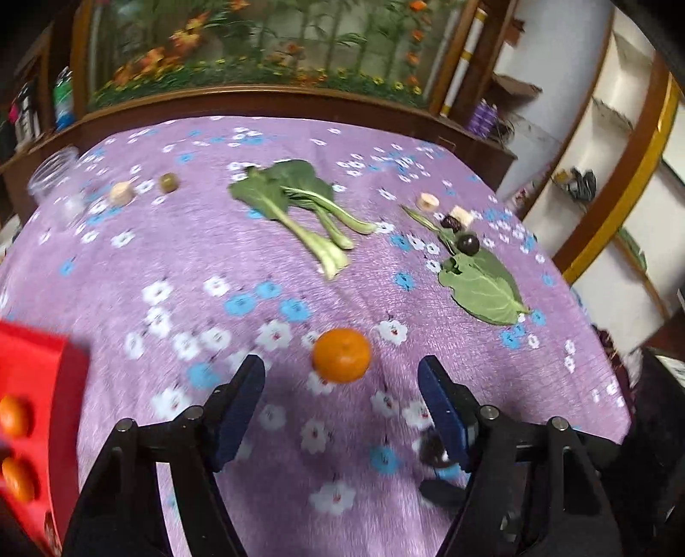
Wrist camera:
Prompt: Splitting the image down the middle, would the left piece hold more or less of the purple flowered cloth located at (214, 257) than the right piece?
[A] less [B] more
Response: B

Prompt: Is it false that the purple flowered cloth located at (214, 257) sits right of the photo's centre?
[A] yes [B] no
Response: A

